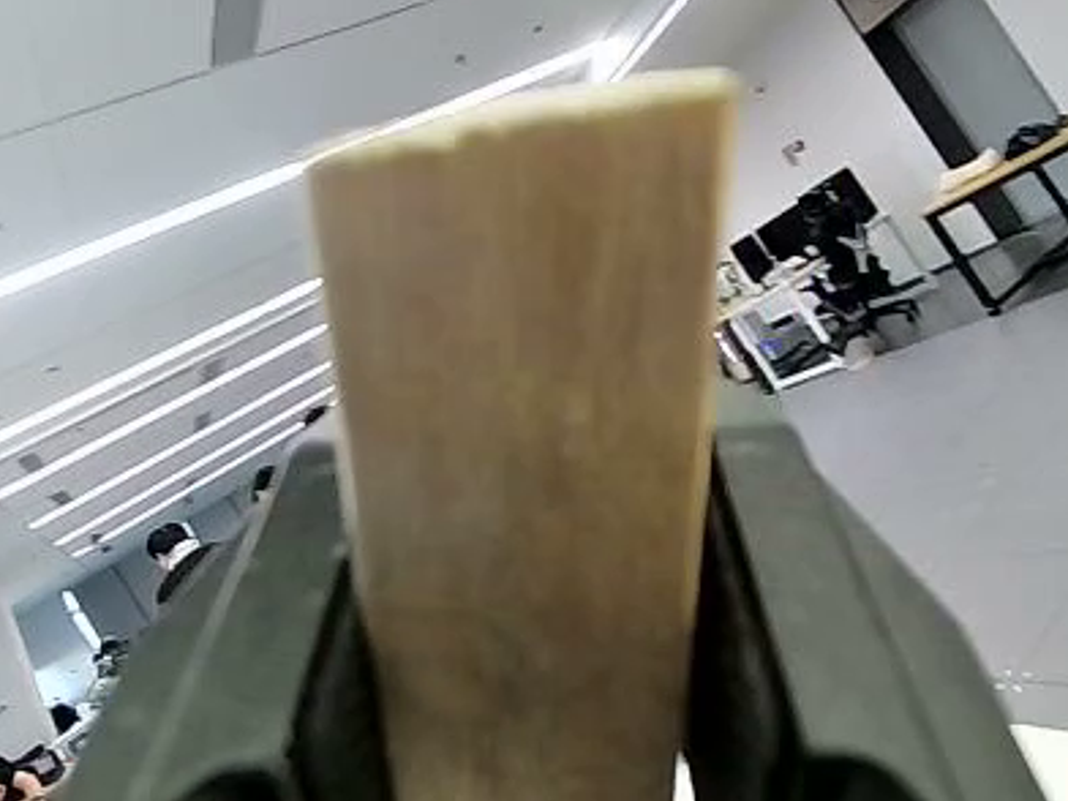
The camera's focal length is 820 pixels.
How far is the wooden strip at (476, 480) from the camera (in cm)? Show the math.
True span: about 2.6 cm
Opposite edges: (347, 480), (704, 480)
Apparent span = 704 - 347 = 357 px
Distance from the camera = focal length * true span / apparent span = 820 * 2.6 / 357 = 6.0 cm
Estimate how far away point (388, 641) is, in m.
0.062
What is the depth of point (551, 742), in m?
0.066
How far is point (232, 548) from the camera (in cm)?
6.7
